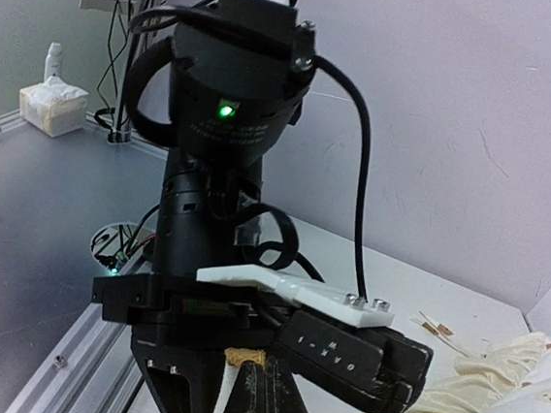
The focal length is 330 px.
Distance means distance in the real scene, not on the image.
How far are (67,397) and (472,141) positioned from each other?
69.8cm

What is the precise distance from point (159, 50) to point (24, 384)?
303 mm

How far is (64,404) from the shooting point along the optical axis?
0.22m

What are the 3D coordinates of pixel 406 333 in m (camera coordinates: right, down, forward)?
(0.207, 0.197, 0.470)

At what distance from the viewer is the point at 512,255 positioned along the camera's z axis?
24.28 inches

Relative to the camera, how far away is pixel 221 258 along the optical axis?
153 mm

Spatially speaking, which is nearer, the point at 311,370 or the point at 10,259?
the point at 311,370

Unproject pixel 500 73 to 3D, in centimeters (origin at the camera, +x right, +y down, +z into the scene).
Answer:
(40.1, -23.6, 46.8)

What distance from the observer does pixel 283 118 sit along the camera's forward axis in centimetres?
12.9

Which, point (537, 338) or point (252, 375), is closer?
point (252, 375)

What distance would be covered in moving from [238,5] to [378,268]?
56.2cm

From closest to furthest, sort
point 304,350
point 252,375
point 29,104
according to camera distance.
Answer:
1. point 252,375
2. point 304,350
3. point 29,104

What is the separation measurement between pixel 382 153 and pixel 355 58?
0.584ft

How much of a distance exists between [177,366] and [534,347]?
475mm

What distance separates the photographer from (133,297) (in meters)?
0.12

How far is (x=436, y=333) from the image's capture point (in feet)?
1.60

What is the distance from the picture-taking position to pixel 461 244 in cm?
63.5

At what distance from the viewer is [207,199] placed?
0.16 metres

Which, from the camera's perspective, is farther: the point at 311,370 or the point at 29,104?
the point at 29,104

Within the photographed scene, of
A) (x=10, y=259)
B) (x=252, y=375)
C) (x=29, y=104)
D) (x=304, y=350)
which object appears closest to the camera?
(x=252, y=375)

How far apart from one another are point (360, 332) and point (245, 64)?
0.321 ft

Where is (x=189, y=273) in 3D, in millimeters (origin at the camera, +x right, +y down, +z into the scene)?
(-39, 31, 148)

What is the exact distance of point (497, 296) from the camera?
0.67 m
